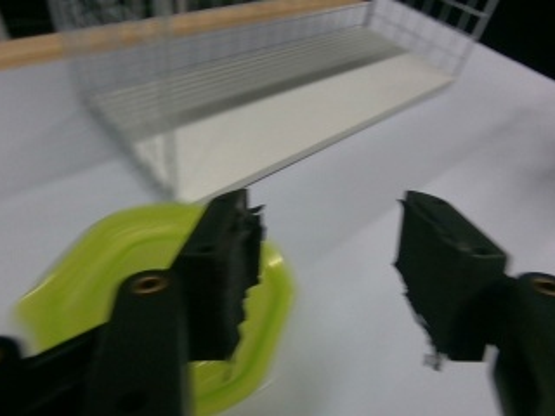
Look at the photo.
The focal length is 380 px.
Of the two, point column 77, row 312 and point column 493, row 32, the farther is point column 493, row 32.
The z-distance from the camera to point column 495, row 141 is 16.0 in.
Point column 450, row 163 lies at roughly 14.3 in from the camera.
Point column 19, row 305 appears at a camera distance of 6.1 in.
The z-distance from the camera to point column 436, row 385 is 8.5 in.
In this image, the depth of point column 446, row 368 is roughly 8.8 in.
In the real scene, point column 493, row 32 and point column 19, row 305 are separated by 38.9 in, point to point.
